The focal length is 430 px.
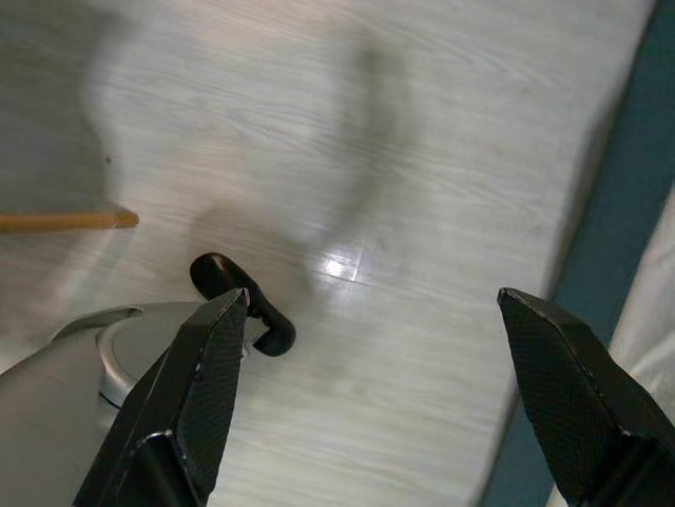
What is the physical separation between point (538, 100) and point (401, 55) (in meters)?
0.202

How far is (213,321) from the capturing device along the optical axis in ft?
0.288

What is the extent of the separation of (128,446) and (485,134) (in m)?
0.613

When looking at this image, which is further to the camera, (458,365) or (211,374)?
(458,365)

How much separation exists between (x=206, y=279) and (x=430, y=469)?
1.503 feet

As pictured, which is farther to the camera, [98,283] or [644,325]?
[98,283]

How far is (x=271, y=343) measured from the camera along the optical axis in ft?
1.997

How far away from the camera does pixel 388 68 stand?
1.904ft

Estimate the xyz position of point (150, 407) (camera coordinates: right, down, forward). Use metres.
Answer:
(-0.031, 0.026, 0.070)

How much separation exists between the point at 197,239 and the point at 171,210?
53 millimetres

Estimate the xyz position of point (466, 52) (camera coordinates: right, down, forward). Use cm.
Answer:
(17.6, -26.9, 58.3)

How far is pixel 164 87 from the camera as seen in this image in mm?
581

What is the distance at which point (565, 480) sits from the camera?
0.081m

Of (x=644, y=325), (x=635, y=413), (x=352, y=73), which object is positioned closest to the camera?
(x=635, y=413)

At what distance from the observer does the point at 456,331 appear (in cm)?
64.7

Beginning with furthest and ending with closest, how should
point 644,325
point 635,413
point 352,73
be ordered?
point 352,73 > point 644,325 > point 635,413

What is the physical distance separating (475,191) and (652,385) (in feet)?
1.015

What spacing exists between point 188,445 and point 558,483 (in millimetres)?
71

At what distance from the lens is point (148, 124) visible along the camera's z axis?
0.580 meters

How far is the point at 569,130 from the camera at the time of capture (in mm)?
601

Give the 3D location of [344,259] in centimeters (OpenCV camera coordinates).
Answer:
(0.9, 1.6, 62.1)

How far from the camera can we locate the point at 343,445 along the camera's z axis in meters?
0.664

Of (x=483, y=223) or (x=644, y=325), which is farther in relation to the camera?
(x=483, y=223)
